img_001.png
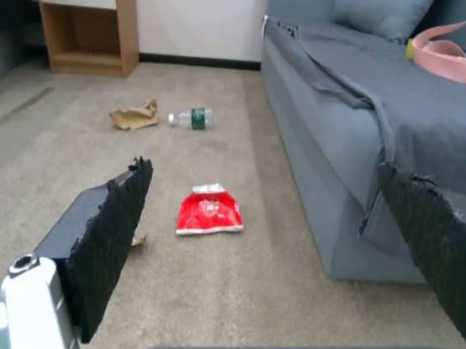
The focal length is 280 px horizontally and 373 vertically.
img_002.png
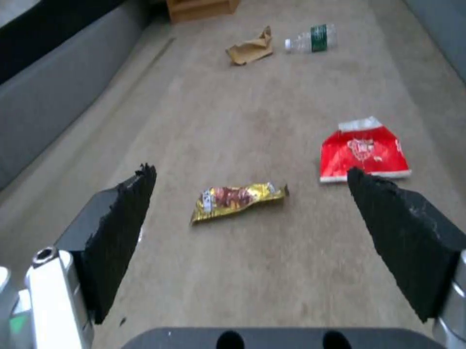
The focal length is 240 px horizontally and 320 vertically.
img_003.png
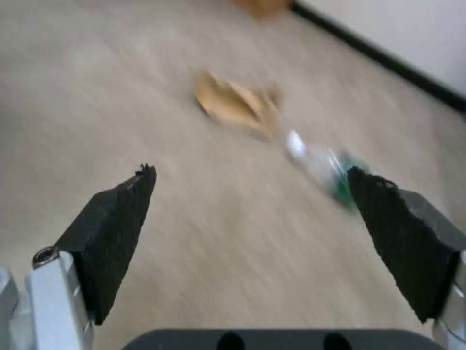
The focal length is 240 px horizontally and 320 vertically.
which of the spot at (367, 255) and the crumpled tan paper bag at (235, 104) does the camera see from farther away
I'd go with the crumpled tan paper bag at (235, 104).
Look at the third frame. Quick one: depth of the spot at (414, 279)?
The spot at (414, 279) sits about 8.3 cm away.
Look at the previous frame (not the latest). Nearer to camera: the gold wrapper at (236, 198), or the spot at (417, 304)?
That would be the spot at (417, 304).
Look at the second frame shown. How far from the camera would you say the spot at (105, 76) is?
Close to 105.3 cm.
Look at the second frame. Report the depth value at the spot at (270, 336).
Maybe 4.8 cm.
